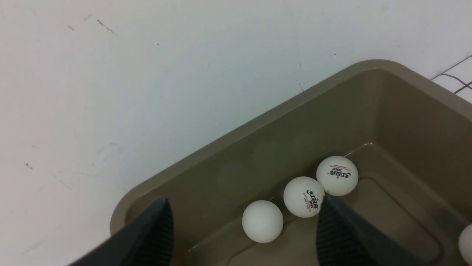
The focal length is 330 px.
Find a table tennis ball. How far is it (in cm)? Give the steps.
Pixel: (263, 218)
Edges: (262, 200), (262, 242)
Span in the image = 242 − 200 = 42 px
Real span ≈ 3.8 cm
Depth = focal length × real span / span in the image = 330 × 3.8 / 42 = 29.9 cm
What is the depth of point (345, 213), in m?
0.101
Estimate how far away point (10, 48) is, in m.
0.188
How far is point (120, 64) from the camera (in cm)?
22.2
